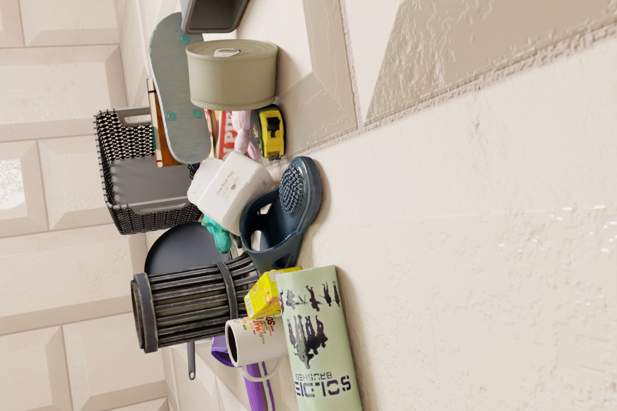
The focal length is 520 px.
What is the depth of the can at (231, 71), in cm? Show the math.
Edge pixels: (188, 75), (276, 75)
Real size across the view ≈ 12.5 cm
Apparent size = 276 - 188 = 88 px
Depth = focal length · real size / apparent size = 520 · 12.5 / 88 = 73.9 cm
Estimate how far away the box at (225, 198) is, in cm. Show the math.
Edge pixels: (250, 158), (207, 217)
Real size across the view ≈ 11.3 cm
Apparent size = √((250 - 207)² + (217 - 158)²) = 73 px
Depth = focal length · real size / apparent size = 520 · 11.3 / 73 = 80.5 cm
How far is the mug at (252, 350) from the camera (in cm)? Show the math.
Edge pixels: (258, 318), (258, 381)
Real size across the view ≈ 10.4 cm
Apparent size = 381 - 318 = 63 px
Depth = focal length · real size / apparent size = 520 · 10.4 / 63 = 85.8 cm
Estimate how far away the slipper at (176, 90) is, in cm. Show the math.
Edge pixels: (173, 13), (184, 163)
Real size across the view ≈ 25.9 cm
Apparent size = √((184 - 173)² + (163 - 13)²) = 150 px
Depth = focal length · real size / apparent size = 520 · 25.9 / 150 = 89.8 cm
